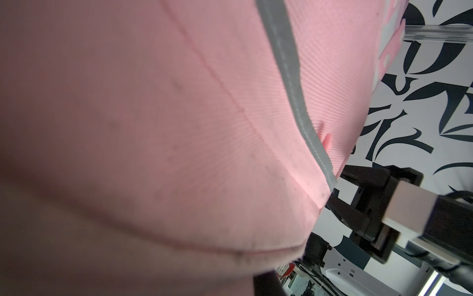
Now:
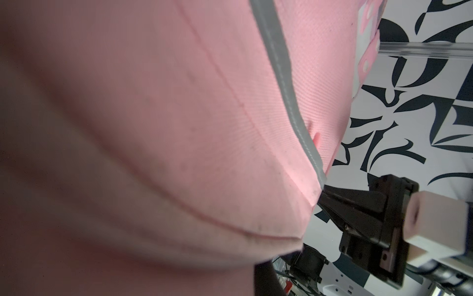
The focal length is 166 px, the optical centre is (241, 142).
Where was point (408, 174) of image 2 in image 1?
[413, 164]
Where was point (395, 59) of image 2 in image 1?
[409, 44]
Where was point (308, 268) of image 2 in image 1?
[312, 253]
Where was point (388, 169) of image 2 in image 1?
[394, 158]
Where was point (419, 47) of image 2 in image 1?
[435, 31]
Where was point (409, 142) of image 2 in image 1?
[417, 131]
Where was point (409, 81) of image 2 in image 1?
[421, 67]
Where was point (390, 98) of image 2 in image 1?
[400, 85]
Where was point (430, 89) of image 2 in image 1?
[443, 76]
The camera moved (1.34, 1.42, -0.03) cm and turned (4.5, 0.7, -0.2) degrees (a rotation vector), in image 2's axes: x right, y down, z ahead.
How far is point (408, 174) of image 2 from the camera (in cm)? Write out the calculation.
In image 1: (413, 164)
Lens distortion: small
Without the rotation = (413, 164) rotated by (-4.5, -0.7, 0.2) degrees = (411, 178)
Disparity in y = 178 − 174 = 4 px, too small to triangulate
Depth by eye ≈ 60.7 cm
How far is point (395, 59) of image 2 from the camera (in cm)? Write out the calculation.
In image 1: (409, 44)
Lens distortion: small, but non-square pixels can throw off triangulation
Depth by eye ≈ 66.9 cm
